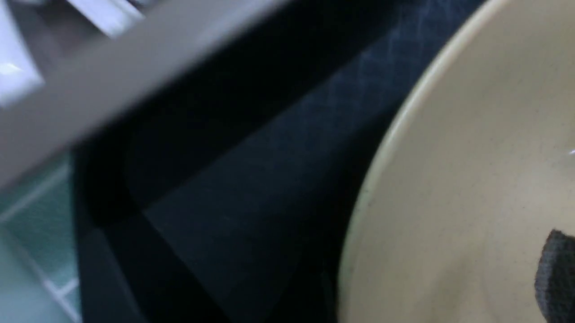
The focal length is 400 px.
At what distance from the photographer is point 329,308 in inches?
3.15

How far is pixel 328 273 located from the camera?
0.092 m

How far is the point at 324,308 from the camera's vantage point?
0.261 ft
